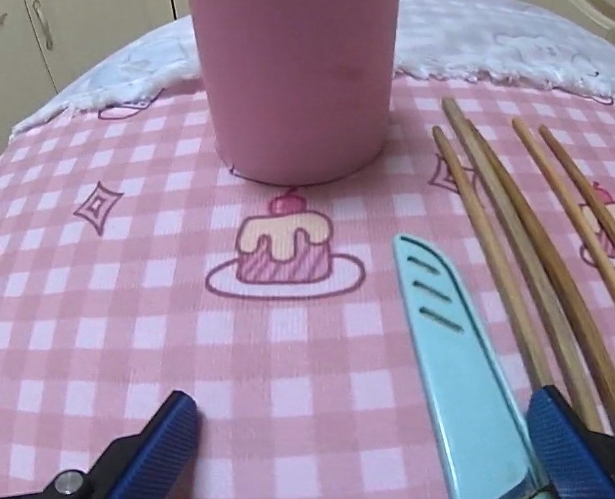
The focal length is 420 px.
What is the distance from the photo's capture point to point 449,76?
223 millimetres

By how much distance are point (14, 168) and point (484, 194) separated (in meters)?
0.255

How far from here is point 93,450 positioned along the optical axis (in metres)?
0.109

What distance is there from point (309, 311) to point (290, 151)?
0.206 ft

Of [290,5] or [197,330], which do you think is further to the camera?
[197,330]

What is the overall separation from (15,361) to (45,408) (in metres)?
0.027

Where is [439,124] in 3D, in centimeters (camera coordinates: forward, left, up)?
(19.5, -6.4, 6.3)

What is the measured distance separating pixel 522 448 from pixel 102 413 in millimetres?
131

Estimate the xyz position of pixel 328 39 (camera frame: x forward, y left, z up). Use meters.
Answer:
(0.124, -0.005, 0.068)

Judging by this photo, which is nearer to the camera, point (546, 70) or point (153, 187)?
point (153, 187)

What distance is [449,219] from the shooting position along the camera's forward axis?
0.158m

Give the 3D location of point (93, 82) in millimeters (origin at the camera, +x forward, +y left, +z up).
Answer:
(249, 152, 117)

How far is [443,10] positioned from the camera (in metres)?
0.292

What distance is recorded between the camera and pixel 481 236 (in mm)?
148

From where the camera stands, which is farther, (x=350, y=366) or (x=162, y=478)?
(x=350, y=366)

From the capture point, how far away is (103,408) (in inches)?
4.65

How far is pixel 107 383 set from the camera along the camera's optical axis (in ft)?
0.405

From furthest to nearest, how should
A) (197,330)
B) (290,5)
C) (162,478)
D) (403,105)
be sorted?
(403,105)
(197,330)
(290,5)
(162,478)

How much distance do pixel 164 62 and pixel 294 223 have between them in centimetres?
17.5

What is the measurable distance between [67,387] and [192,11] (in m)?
0.138

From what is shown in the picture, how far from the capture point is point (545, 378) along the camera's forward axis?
112 mm

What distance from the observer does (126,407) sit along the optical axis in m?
0.118

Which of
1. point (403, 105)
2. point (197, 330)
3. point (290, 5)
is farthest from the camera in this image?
point (403, 105)
